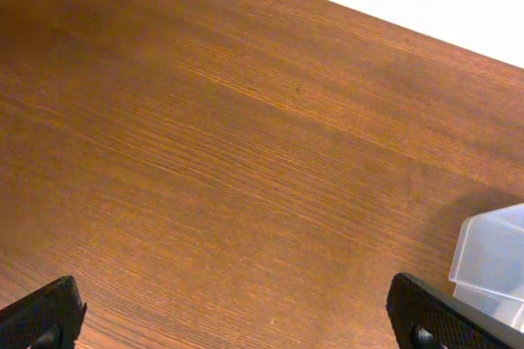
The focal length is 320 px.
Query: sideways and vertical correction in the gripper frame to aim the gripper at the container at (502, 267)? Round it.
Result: Right 0.26 m, then down 0.14 m
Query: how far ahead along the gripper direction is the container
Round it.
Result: 0.17 m
